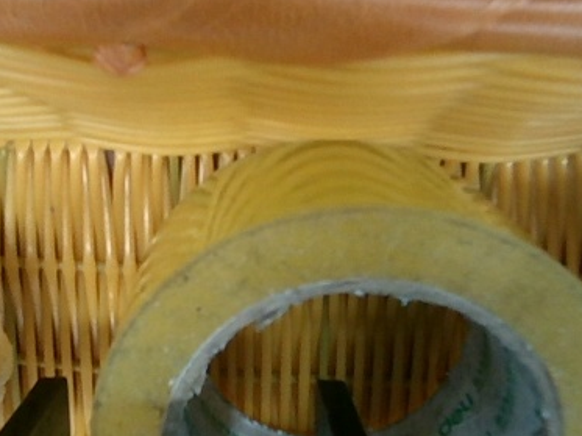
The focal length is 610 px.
Assuming grippers parked at each side edge of the image and the closer one picks things up, will the left gripper pick up the tray @ [192, 14]? yes
To bring the tray @ [192, 14] to the middle of the view, should the viewport pan left or right? left
